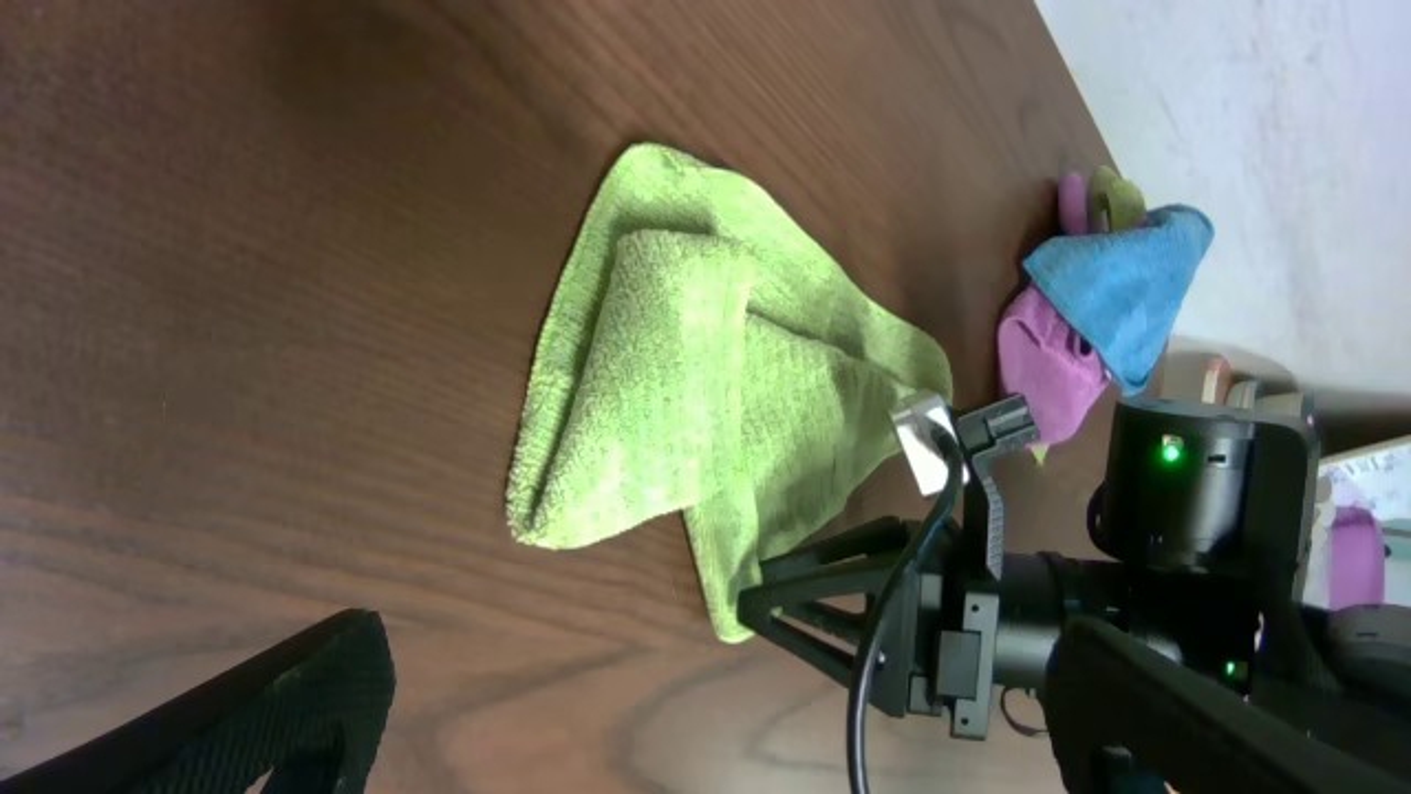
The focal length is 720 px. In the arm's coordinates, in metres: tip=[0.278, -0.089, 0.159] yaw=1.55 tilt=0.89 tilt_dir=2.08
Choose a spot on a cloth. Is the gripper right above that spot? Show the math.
Cloth: pixel (728, 371)
Where the gripper would land: (288, 488)
Error right in the image ≈ 0.165 m
Error up in the image ≈ 0.033 m
Image right, in the arm's axes = (cos(yaw), sin(yaw)) = (cos(1.55), sin(1.55)) = (0.021, 1.000)
Image up, in the arm's axes = (-sin(yaw), cos(yaw)) = (-1.000, 0.021)
Move = error right × image right + error up × image up = 0.165 × (0.021, 1.000) + 0.033 × (-1.000, 0.021) = (-0.030, 0.166) m
New position = tip + move = (0.278, -0.089) + (-0.030, 0.166) = (0.248, 0.077) m
Length of the move = √((-0.030)² + 0.166²) = 0.169 m
Lined up (within 0.02 m)? 0.169 ≥ 0.02, so no
